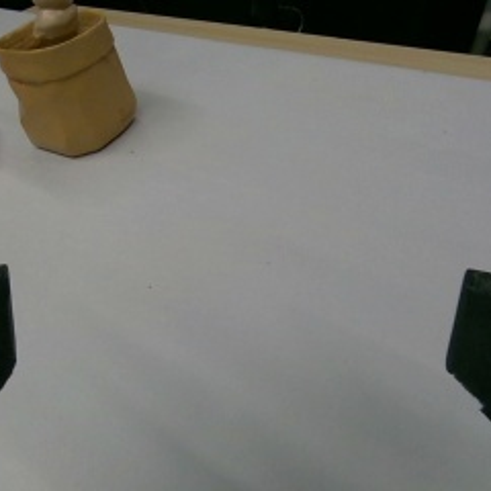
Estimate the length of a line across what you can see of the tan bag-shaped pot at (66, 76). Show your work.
True size ≈ 7.4 cm
Opposite edges: (20, 102), (121, 64)
Size in pixels = √((121 - 20)² + (102 - 64)²) = 108 px
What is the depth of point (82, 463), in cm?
16.6
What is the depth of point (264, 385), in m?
0.18
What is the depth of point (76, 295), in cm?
22.5
